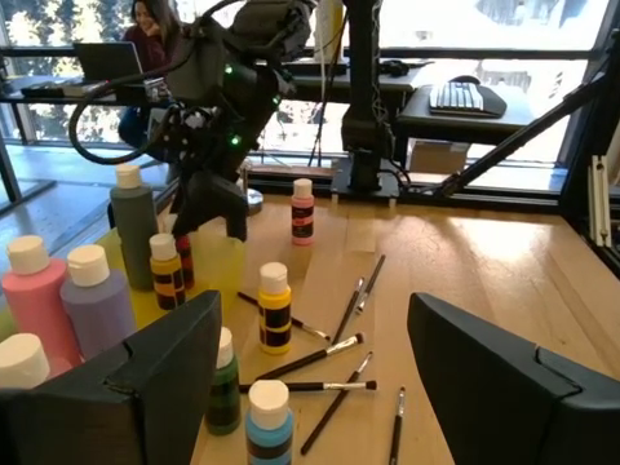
**Check whether the distance from the camera to pixel (490, 292) exceeds 130 centimetres.**
no

**Quick one: depth of pixel (189, 125)?**
~42.5 centimetres

**Which one is less deep in the scene, pixel (521, 217) or pixel (199, 264)?**
pixel (199, 264)

**If you stretched a string from pixel (199, 264) straight to pixel (88, 137), how long would it be?**
~344.6 centimetres

**Compare the depth of pixel (88, 137) and pixel (34, 184); which is closer to the camera?**
pixel (34, 184)

**Depth of pixel (501, 382) from the viewer?**
~7.2 centimetres

